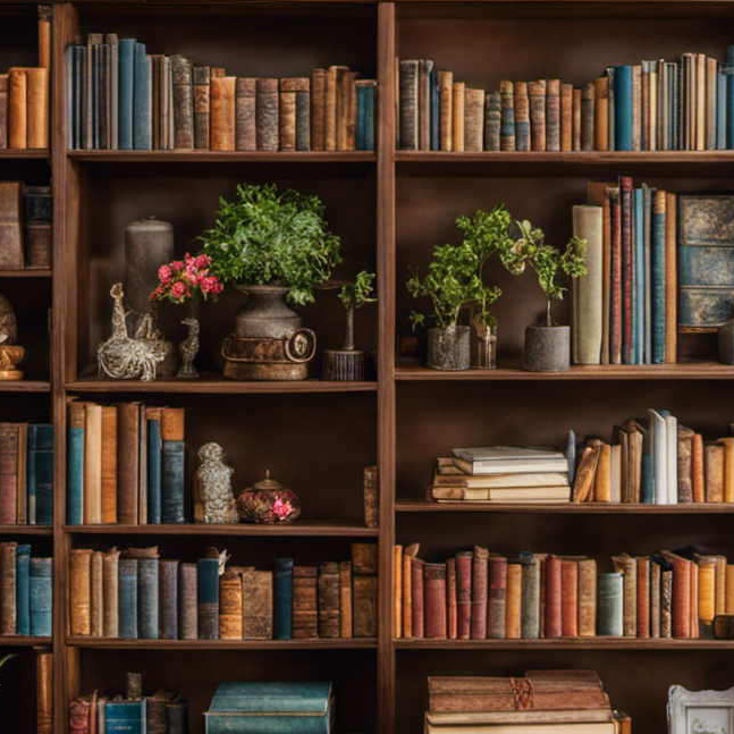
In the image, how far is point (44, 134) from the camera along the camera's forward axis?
318 cm

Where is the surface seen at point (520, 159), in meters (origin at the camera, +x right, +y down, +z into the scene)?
(0.39, -0.53, 3.06)

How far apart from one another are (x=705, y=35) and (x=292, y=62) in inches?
45.0

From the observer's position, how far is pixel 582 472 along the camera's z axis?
314 cm

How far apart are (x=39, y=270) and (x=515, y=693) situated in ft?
5.30

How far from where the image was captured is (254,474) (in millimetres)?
3447

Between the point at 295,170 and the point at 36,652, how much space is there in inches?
57.7

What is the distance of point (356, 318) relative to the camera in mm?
3410

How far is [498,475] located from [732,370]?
66cm

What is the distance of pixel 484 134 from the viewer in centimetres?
312

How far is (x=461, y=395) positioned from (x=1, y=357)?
4.07ft

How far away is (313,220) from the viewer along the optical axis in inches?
124

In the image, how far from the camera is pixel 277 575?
3207 mm

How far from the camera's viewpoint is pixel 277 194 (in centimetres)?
340

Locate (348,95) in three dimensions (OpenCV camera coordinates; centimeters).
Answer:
(-5, -70, 314)

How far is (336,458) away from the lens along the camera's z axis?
11.3ft

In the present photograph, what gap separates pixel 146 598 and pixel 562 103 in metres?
1.68

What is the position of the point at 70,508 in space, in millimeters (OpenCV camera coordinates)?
(-764, 367, 3185)
